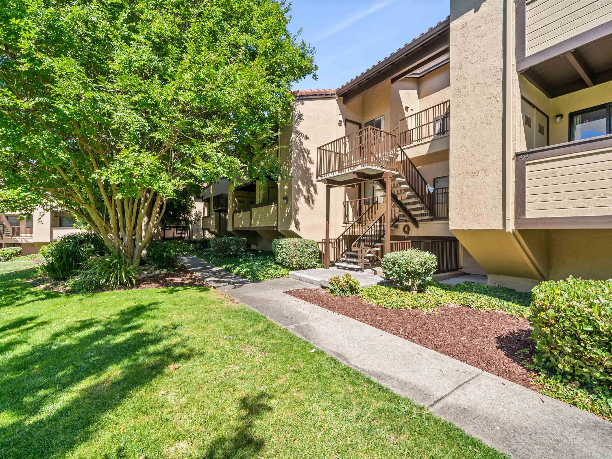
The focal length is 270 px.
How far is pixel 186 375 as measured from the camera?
3591mm

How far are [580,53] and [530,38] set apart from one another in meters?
1.00

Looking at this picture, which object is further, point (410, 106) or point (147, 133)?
point (410, 106)

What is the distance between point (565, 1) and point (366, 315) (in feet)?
24.4

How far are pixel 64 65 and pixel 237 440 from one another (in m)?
8.22

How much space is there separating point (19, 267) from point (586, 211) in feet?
74.2

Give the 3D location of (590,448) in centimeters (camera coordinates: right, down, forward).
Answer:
(250, 192, 228)

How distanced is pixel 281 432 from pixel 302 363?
1.28m

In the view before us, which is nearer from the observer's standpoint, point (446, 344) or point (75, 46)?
point (446, 344)

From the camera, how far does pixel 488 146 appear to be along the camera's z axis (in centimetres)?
609

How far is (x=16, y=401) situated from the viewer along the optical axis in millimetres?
3127

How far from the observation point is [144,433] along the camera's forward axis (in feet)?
8.54

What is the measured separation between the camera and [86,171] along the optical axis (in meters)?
9.23

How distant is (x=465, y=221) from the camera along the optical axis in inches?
256

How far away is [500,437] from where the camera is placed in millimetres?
2430

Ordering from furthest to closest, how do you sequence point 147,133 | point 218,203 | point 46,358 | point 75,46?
point 218,203 > point 147,133 > point 75,46 > point 46,358

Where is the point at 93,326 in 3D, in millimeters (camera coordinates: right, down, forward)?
(-4097, 1876, 5411)

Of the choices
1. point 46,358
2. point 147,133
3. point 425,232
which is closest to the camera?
point 46,358

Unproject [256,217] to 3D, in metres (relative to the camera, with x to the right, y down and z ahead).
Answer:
(-2.89, -0.69, 16.28)

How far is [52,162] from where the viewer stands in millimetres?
7130

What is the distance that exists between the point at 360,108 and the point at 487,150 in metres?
9.41

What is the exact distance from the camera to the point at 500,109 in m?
5.91

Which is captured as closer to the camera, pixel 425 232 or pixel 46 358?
pixel 46 358
